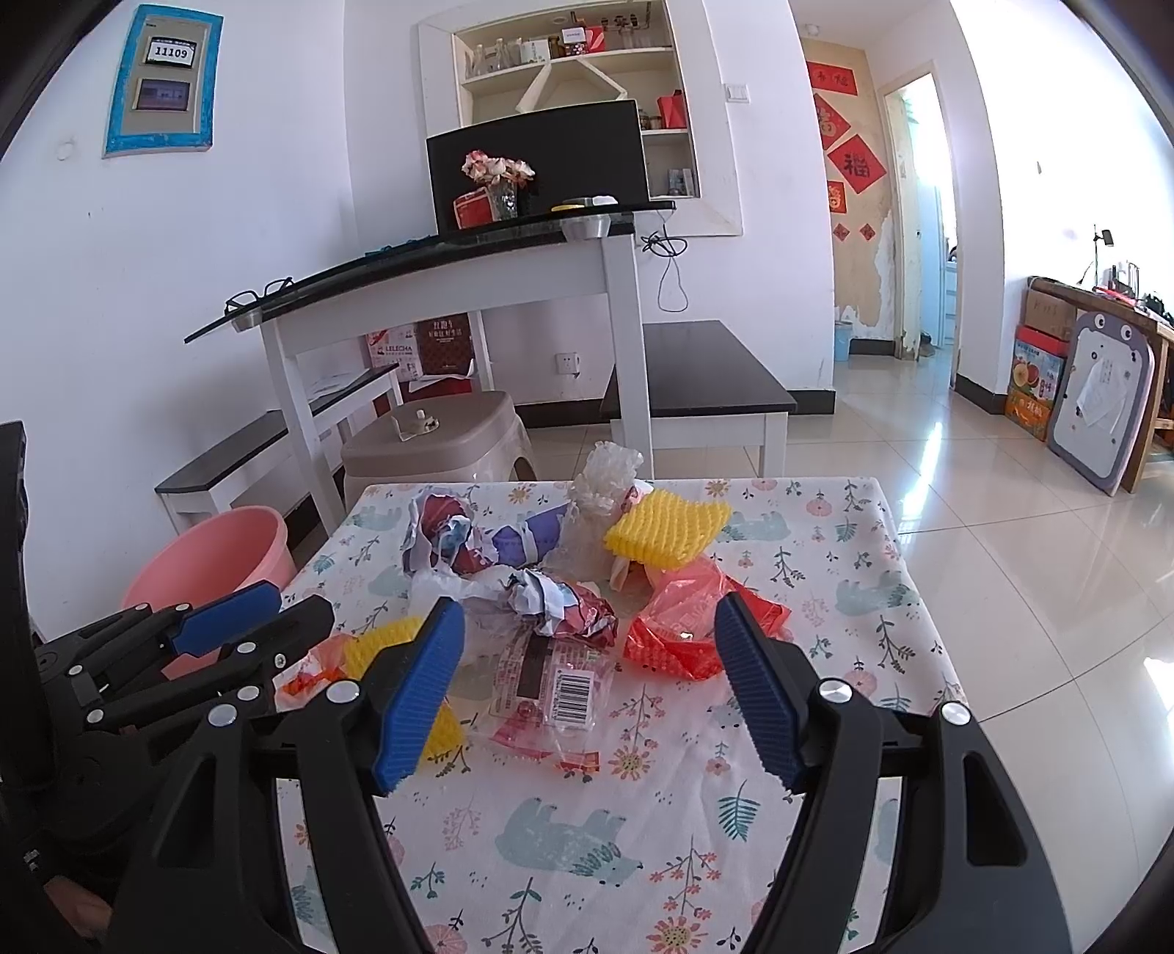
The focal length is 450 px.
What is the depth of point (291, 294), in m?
0.47
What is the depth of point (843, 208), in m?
2.22
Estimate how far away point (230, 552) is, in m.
0.40
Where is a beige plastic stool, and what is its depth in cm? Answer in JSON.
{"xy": [478, 439], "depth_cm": 66.7}
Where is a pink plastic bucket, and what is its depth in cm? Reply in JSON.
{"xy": [238, 548], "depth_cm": 40.1}
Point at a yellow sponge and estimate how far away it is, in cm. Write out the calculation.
Location: (666, 531)
Endpoints: (618, 521), (712, 539)
Size in pixels = √((712 - 618)² + (539 - 521)²) = 96 px
Physical size ≈ 5.5 cm
Depth = focal length · physical size / size in pixels = 450 · 5.5 / 96 = 25.8 cm
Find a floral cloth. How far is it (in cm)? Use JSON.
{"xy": [666, 842], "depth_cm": 15.0}
